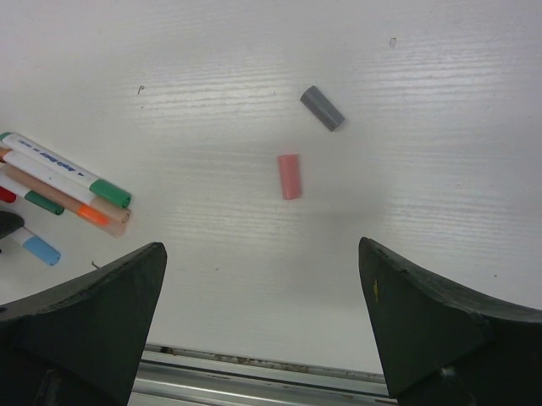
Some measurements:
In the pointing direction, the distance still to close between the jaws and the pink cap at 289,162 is 0.089m.
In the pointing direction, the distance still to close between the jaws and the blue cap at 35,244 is 0.084m.
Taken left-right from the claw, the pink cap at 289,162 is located 0.017m to the right.
